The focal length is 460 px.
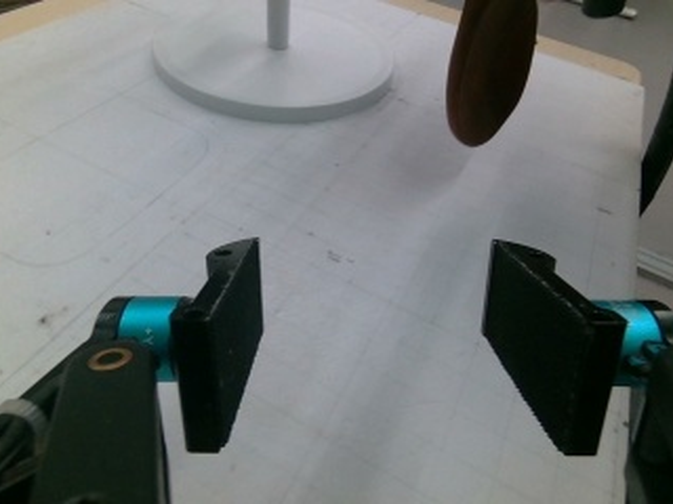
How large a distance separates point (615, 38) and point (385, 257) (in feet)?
8.444

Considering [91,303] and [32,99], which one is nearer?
[91,303]

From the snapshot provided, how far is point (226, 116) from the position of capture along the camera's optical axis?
1.102 ft

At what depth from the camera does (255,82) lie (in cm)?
35.1

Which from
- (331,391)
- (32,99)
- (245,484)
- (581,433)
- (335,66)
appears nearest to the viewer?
(581,433)

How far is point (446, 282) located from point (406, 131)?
0.147m

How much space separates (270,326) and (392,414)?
0.071 metres

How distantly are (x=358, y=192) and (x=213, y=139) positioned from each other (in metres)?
0.109

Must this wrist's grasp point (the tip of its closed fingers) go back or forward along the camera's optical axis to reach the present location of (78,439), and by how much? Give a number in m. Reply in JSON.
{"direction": "back", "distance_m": 0.062}

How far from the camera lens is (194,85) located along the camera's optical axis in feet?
1.108

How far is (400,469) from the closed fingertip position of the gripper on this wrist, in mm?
111

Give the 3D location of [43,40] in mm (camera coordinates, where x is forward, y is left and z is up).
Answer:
(378, 247, 178)

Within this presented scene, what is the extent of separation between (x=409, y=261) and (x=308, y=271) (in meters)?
0.059

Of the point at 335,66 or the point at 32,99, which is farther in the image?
the point at 335,66

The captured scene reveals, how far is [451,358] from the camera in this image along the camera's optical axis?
0.224m

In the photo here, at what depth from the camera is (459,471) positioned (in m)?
0.189

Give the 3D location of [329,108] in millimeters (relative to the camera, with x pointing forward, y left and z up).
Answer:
(345, 6, 109)

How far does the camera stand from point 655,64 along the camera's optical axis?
6.782 ft

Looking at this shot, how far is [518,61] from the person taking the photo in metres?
0.241

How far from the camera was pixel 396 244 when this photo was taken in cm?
27.1

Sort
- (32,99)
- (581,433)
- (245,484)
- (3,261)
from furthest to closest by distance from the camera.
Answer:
1. (32,99)
2. (3,261)
3. (245,484)
4. (581,433)

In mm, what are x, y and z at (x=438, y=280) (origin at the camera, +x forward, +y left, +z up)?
(257, -57, -16)

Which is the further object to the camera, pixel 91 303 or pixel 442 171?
pixel 442 171

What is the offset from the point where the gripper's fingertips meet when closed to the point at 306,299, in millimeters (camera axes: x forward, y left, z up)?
(123, 24, -17)

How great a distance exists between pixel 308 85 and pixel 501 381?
10.21 inches

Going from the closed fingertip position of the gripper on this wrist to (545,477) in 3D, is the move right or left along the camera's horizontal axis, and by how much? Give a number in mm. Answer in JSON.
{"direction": "right", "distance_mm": 80}

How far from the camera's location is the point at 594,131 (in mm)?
390
